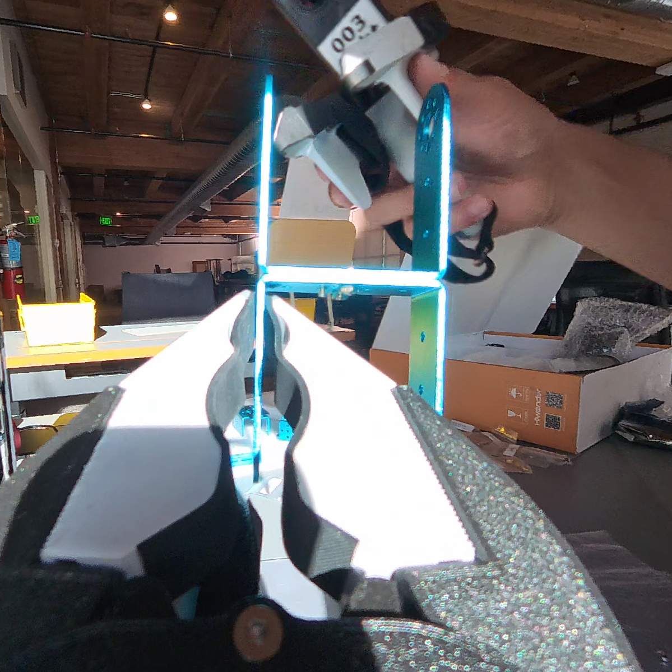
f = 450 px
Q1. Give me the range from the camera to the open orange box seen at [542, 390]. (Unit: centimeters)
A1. 54.5

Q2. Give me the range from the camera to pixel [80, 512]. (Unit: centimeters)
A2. 6.3

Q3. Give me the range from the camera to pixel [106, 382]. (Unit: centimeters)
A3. 124.1

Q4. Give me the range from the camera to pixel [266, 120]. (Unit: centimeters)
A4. 15.5

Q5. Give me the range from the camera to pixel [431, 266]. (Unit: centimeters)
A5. 14.9

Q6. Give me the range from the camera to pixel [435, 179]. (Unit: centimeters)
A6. 15.2

